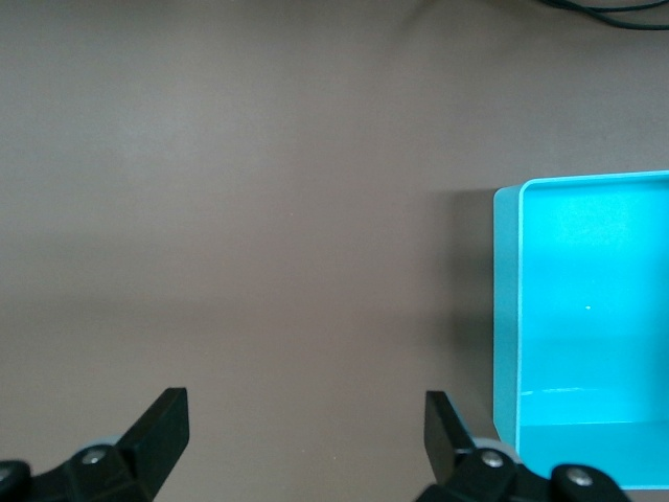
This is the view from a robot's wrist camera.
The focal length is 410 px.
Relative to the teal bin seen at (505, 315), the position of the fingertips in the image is lower.
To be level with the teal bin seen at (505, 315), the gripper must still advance 11 inches.
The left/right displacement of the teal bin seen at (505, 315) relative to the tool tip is 8 inches to the right.
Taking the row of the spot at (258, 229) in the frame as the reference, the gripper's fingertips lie below it.
